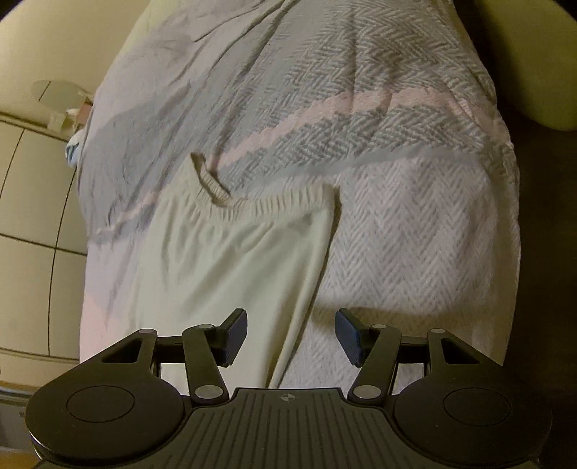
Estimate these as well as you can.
Query: The spot at column 205, row 59 vs the spot at column 108, row 269: is the first one farther from the camera? Answer yes or no.
Result: No
Query: Which is the far one, the spot at column 394, row 113 or the spot at column 459, row 310?
Result: The spot at column 394, row 113
Query: I want to know how far the spot at column 166, row 306 is from the camera. A rough figure will do.
Result: 15 in
Query: What's the depth of the spot at column 62, row 191 in this frame? A rough figure will do.
Result: 59 in
